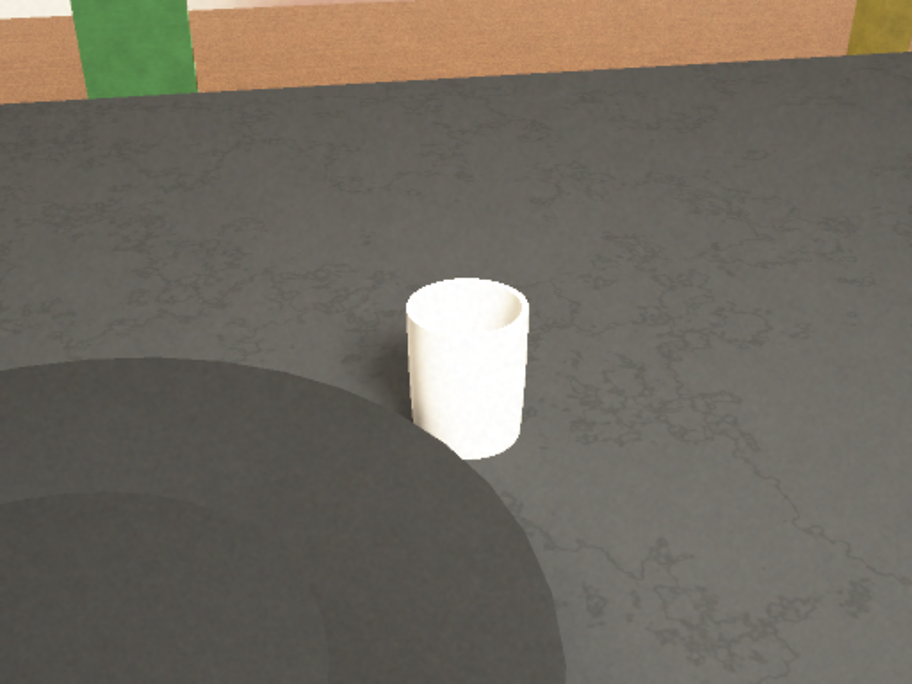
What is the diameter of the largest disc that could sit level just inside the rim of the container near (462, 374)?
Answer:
0.031 m.
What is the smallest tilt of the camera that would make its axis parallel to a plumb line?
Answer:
59 degrees.
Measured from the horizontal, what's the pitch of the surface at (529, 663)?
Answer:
12 degrees.
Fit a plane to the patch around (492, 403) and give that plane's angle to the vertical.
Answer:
2 degrees.
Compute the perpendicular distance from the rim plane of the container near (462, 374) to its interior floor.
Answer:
0.038 m.
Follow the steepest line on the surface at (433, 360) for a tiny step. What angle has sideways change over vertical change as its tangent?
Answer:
1 degree.
